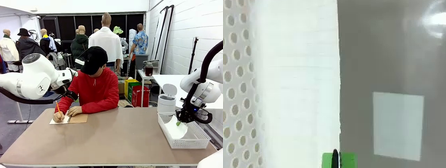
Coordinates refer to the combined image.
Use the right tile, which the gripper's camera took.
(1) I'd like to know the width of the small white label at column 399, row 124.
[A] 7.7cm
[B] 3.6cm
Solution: B
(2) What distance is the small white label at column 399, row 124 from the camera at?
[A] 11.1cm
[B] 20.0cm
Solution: B
